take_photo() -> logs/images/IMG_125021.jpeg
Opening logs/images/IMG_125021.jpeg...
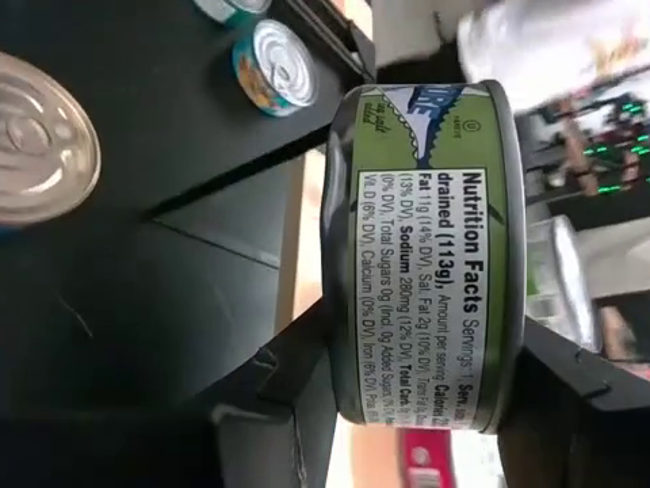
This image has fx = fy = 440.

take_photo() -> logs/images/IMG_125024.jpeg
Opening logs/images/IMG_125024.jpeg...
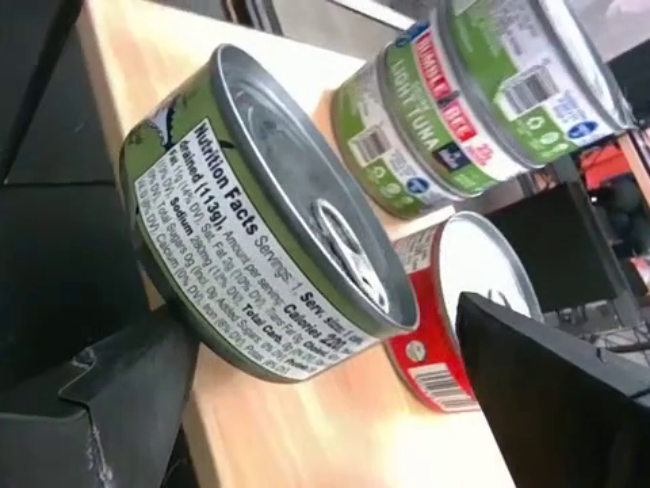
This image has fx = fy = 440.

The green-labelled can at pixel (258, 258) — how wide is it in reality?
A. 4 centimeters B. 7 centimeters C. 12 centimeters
B.
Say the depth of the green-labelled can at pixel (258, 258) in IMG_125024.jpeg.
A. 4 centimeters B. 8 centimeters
B.
